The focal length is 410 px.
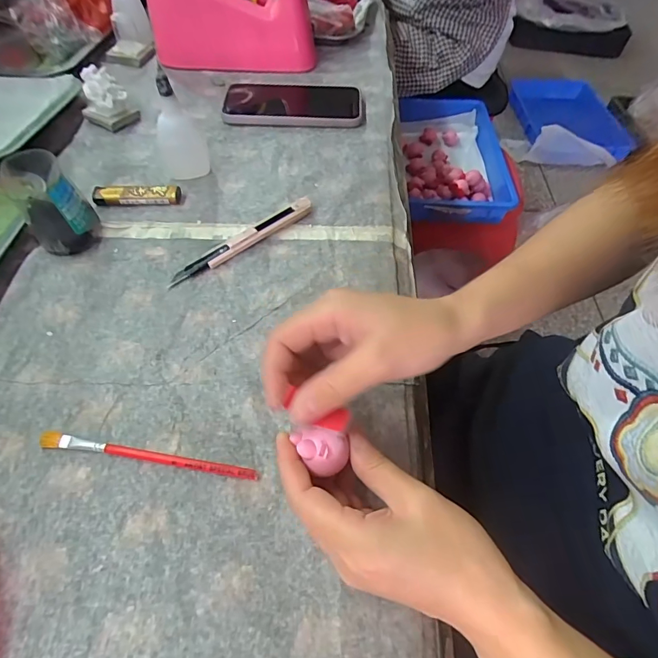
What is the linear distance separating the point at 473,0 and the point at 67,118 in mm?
822

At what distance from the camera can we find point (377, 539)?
18.8 cm

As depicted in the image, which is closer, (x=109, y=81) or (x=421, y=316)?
(x=421, y=316)

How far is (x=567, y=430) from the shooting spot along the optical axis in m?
0.40

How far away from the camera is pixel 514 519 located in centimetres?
37.9

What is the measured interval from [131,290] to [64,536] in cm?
18.5

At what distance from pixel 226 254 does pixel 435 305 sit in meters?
0.21

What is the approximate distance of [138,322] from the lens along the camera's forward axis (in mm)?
328

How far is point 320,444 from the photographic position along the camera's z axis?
0.22 meters

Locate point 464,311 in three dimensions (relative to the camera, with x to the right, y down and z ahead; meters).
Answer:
(0.075, -0.010, 0.230)

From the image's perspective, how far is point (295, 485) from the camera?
0.21m

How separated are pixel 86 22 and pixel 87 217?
1.366 feet

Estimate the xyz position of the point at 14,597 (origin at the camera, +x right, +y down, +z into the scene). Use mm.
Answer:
(-172, 147, 227)

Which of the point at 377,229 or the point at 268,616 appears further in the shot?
the point at 377,229

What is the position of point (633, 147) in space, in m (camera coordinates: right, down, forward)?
(1.215, -0.725, 1.653)

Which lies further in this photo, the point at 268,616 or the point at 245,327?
the point at 245,327

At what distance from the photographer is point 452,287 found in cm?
113.3

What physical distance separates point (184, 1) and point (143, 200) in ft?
0.99

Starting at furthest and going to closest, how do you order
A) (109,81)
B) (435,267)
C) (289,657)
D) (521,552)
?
(435,267), (109,81), (521,552), (289,657)

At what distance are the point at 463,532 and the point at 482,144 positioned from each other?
936mm

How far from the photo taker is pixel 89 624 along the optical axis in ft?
0.72

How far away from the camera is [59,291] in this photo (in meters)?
0.34

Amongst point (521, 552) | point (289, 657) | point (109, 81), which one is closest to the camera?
point (289, 657)
